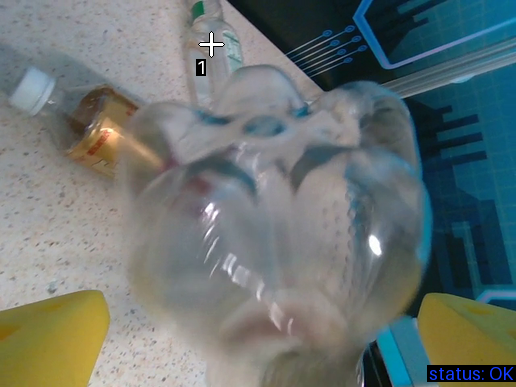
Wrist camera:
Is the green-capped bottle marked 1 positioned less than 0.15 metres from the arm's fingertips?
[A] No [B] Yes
A
